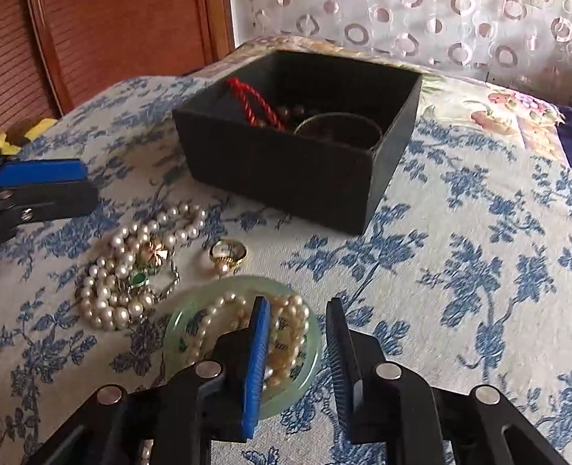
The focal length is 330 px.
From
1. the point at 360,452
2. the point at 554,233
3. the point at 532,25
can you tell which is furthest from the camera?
the point at 532,25

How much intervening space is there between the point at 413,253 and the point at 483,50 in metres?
1.984

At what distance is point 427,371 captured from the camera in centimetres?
12.5

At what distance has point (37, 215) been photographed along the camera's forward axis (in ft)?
0.373

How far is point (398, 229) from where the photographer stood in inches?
7.13

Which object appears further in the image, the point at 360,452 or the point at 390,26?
the point at 390,26

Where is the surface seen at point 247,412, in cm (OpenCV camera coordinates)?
(-1.0, 4.4, 7.0)

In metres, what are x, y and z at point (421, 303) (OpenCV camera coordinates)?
(0.066, 0.035, 0.148)

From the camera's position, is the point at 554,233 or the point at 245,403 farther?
the point at 554,233

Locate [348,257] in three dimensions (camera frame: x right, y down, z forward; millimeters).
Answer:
(33, 13, 170)

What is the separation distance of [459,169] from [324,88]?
126 millimetres

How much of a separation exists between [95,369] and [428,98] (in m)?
1.098

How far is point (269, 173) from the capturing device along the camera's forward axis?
0.580ft

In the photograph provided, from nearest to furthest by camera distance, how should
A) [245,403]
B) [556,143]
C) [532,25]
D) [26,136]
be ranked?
1. [245,403]
2. [26,136]
3. [556,143]
4. [532,25]

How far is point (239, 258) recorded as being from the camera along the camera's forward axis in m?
0.174

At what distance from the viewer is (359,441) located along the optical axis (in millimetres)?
66

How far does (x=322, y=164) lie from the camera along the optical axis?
0.153 metres

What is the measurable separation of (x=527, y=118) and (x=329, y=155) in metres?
1.126

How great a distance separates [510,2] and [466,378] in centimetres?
204.2

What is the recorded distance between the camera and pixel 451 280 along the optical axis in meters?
0.154

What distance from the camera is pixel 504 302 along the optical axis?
5.54 inches

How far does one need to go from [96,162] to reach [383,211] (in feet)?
0.814

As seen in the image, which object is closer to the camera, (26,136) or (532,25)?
(26,136)
